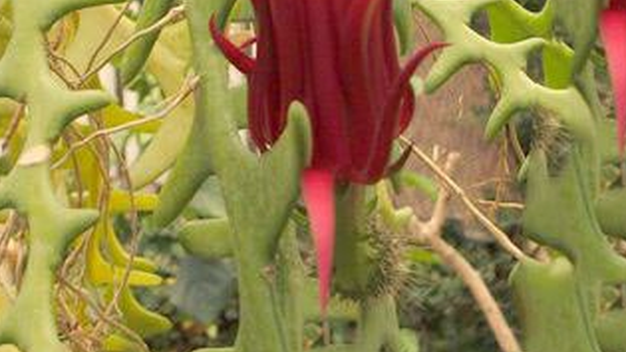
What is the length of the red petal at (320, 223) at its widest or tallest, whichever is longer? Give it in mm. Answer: 35 mm.
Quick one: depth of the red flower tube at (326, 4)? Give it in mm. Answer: 644 mm.
